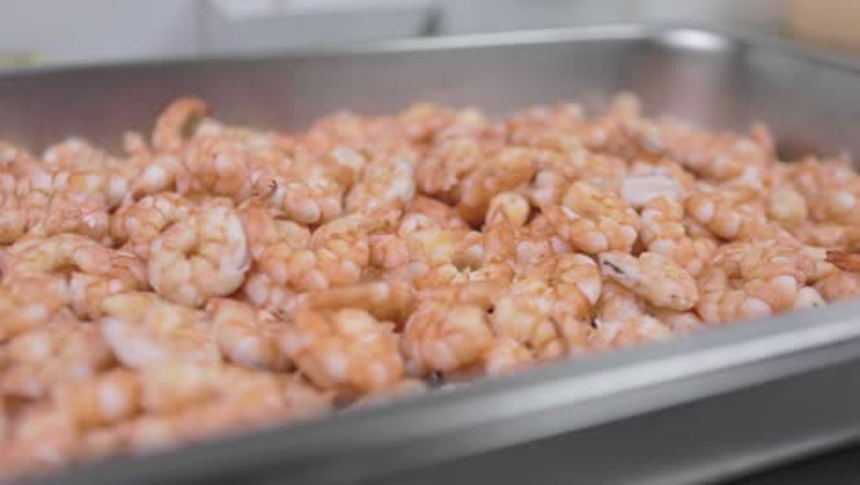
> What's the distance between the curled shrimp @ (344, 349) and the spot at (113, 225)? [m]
Close to 0.131 m.
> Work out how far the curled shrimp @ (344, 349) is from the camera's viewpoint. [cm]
Maybe 44.6 cm.
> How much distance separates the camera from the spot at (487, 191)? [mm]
The depth is 571 mm.
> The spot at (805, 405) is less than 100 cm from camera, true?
yes
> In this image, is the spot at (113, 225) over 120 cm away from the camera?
no
